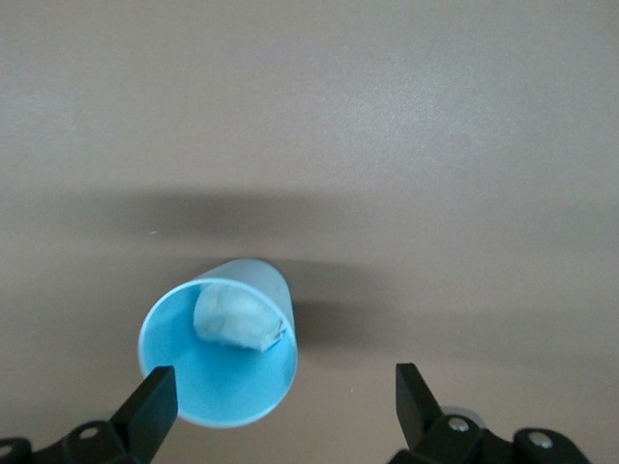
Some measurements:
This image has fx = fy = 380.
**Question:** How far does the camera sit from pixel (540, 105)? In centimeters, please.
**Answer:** 23.8 centimeters

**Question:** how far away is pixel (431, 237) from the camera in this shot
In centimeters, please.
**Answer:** 25.6 centimeters

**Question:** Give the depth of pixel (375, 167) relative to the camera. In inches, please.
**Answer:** 9.8 inches

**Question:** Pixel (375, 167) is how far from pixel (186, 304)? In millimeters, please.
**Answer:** 153 millimeters

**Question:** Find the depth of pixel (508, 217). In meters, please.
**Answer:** 0.252 meters

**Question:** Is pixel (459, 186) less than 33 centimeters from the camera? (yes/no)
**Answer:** yes

